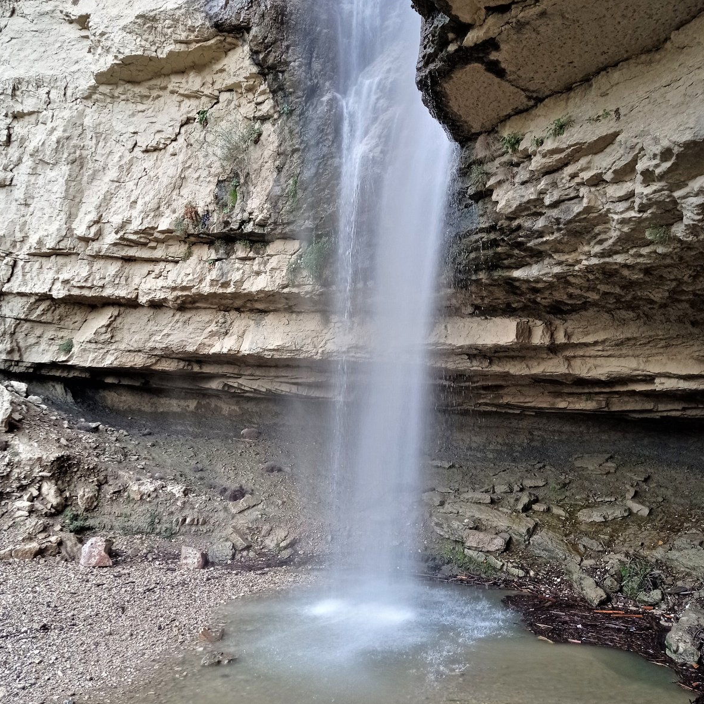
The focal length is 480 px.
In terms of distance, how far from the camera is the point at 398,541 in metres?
7.46

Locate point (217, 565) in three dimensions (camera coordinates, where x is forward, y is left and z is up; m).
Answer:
(6.84, 1.92, -3.03)

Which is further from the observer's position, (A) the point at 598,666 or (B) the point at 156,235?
(B) the point at 156,235

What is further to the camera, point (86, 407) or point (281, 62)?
point (86, 407)

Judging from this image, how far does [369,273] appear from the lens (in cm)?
770

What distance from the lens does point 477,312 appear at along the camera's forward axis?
24.1ft

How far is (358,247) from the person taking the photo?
7649 millimetres

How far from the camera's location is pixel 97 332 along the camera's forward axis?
9.64 meters

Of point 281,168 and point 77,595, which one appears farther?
point 281,168

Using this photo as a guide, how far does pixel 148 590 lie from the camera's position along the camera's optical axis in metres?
5.72

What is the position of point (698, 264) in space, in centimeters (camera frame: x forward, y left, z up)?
(490, -354, 90)

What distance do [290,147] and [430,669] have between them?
7390mm

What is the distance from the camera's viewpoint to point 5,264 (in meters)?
9.54

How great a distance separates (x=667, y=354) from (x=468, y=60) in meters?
4.75

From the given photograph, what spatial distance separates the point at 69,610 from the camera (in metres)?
5.10

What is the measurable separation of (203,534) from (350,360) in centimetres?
369

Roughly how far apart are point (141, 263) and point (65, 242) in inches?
59.5

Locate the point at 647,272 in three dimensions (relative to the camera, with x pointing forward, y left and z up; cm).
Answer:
(526, -325, 88)

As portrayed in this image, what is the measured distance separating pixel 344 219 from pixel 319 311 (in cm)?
165

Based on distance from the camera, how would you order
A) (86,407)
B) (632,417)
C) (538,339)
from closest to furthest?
(538,339), (632,417), (86,407)

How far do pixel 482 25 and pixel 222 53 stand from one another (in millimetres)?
5700

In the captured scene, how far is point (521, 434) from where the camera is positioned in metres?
9.70

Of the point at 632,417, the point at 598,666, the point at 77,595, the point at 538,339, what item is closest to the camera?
the point at 598,666
